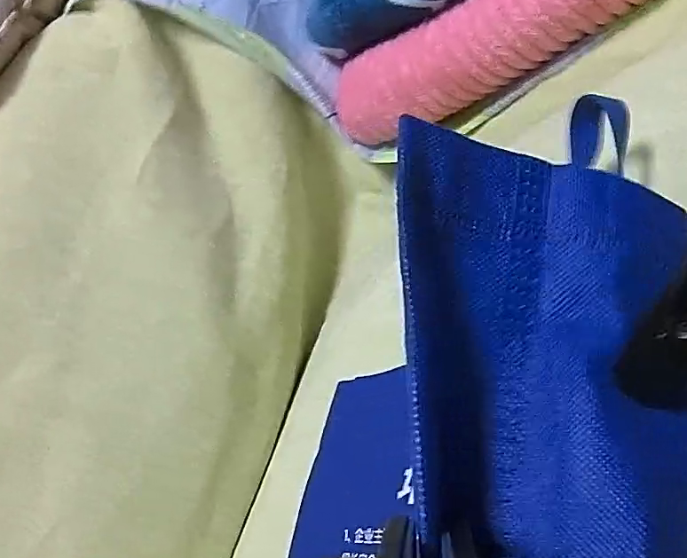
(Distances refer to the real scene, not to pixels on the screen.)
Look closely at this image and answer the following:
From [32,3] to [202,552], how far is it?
0.579 meters

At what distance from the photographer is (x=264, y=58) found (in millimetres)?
626

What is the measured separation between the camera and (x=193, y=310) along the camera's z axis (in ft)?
1.773

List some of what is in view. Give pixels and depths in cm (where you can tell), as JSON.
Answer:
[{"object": "green sheet", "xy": [72, 334], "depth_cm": 49.5}, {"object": "blue non-woven shopping bag", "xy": [558, 334]}, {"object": "pink towel", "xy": [558, 15], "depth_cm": 43.6}, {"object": "beige pillow", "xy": [10, 6], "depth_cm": 59.9}]

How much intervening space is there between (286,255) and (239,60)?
20.3 centimetres

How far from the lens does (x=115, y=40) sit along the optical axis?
1.968ft

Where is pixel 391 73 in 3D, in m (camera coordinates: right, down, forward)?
(0.039, -0.184, 0.573)

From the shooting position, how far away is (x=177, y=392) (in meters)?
0.519

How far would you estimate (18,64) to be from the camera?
0.606 m

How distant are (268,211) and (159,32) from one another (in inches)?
8.91

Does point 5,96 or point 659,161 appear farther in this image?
point 5,96

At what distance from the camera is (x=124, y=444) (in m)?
0.491

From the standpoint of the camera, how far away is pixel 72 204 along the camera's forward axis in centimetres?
52.6

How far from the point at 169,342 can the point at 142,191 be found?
0.434 ft

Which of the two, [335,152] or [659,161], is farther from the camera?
[335,152]

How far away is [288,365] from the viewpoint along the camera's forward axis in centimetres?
58.3

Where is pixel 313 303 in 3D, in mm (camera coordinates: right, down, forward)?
(-27, 22, 616)
